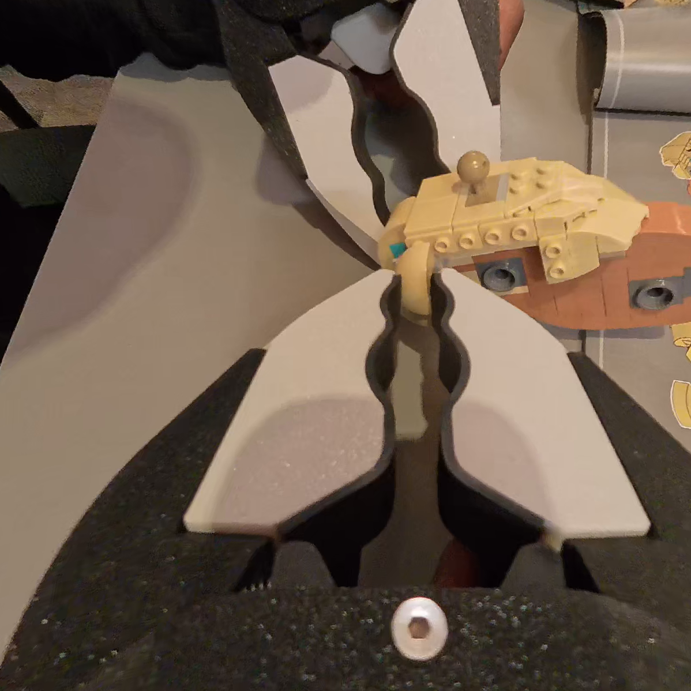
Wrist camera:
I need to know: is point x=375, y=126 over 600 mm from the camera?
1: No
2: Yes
1: No
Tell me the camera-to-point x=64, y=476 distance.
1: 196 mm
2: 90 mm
1: 196 mm
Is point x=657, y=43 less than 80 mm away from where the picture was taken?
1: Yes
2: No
2: No
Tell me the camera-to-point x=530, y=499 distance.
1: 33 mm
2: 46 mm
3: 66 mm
3: 66 mm
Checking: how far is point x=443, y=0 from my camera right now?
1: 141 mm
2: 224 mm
1: 141 mm
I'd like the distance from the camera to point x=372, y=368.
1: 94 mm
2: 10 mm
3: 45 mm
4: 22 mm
1: 94 mm
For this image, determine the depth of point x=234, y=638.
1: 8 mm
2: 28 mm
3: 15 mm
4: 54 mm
4: 54 mm
